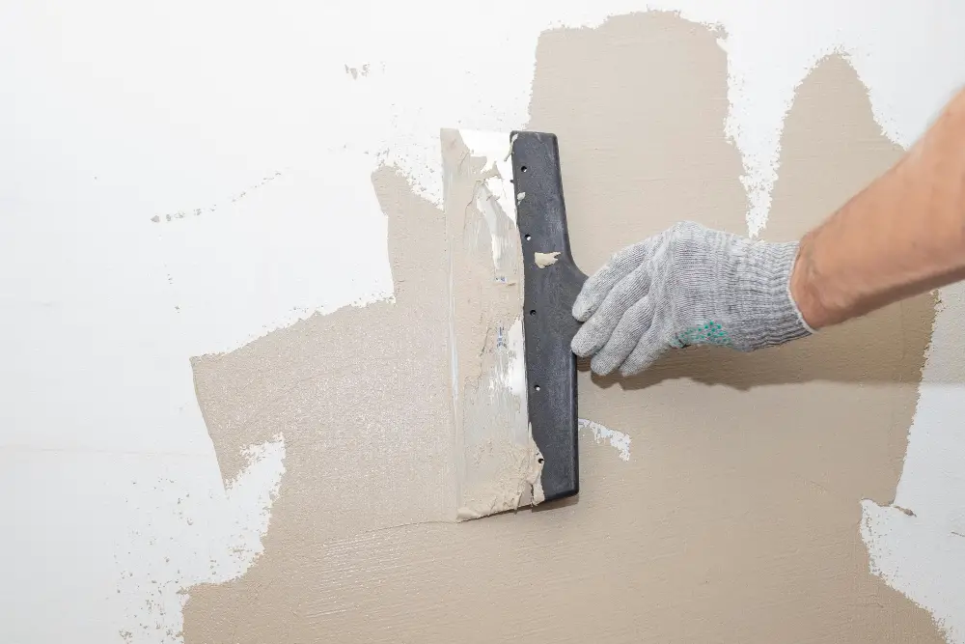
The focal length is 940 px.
Prompt: What's the gray knit glove at (686, 298)'s width?
a) 0.37 meters
b) 0.10 meters
c) 0.06 meters
d) 0.20 meters
Response: b) 0.10 meters

Prompt: Okay, and how long is the putty knife handle?
a) 0.33 meters
b) 0.55 meters
Response: a) 0.33 meters

Prompt: Measure longest side of the glove cuff.
a) 0.09 meters
b) 0.29 meters
c) 0.16 meters
d) 0.05 meters
Response: a) 0.09 meters

Prompt: Check the length of the putty knife.
a) 0.78 meters
b) 0.34 meters
c) 0.52 meters
Response: b) 0.34 meters

Prompt: Need depth of the glove cuff from the camera.
a) 1.37 meters
b) 0.80 meters
c) 0.47 meters
Response: b) 0.80 meters

Prompt: How far does the putty knife handle lie from the point of view of this shot?
a) 0.87 meters
b) 0.44 meters
Response: a) 0.87 meters

Prompt: What's the camera's distance to the gray knit glove at (686, 298)?
a) 0.20 meters
b) 0.41 meters
c) 1.69 meters
d) 0.83 meters
Response: d) 0.83 meters

